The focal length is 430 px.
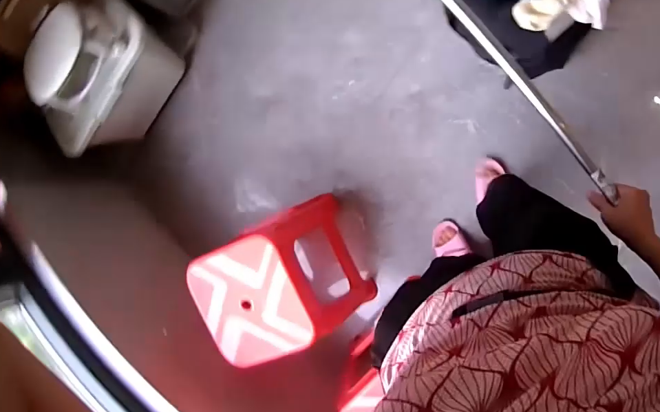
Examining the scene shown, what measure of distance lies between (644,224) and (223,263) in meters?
0.814

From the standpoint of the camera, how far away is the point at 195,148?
53.51 inches

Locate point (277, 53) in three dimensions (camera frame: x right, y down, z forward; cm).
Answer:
(-18.3, -47.2, 128.8)

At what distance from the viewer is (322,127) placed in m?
1.286

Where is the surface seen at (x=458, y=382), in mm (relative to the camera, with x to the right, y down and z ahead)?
(70, 107, 229)

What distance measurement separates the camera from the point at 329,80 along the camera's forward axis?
4.182 ft

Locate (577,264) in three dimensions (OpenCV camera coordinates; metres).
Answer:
(0.246, 0.067, 0.376)

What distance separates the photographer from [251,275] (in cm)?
91.5

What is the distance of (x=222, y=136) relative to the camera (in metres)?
1.344

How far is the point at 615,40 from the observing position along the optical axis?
0.985m

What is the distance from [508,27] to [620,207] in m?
0.463

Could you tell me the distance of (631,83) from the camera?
3.299 ft

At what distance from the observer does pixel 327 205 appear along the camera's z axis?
4.242 ft

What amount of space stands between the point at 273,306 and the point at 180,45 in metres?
0.967

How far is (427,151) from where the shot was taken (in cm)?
124.8
